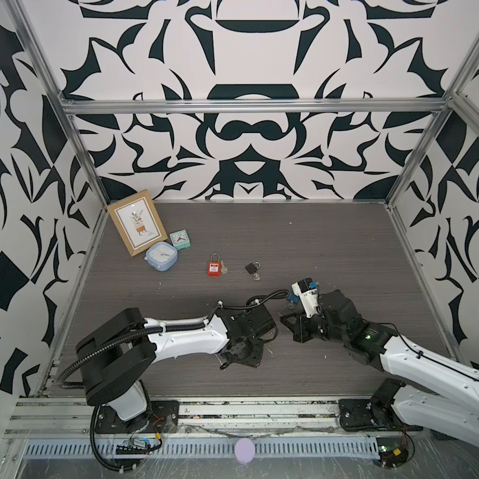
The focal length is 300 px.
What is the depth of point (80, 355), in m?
0.465
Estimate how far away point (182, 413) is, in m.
0.768
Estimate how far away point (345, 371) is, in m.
0.829
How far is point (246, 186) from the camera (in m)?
1.236
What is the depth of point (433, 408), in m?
0.571
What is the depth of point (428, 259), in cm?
106.3
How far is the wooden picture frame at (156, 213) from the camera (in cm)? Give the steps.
Endpoints: (146, 188), (167, 238)
Actual size ≈ 19.0 cm
Apparent size = √((167 − 146)² + (238 − 188)²) = 54 px
Depth = focal length × actual size ÷ apparent size = 300 × 19.0 ÷ 54 = 105.6 cm
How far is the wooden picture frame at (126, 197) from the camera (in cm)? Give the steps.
Endpoints: (107, 206), (146, 188)
Actual size ≈ 13.9 cm
Apparent size = √((146 − 107)² + (206 − 188)²) = 43 px
Depth = focal length × actual size ÷ apparent size = 300 × 13.9 ÷ 43 = 97.0 cm
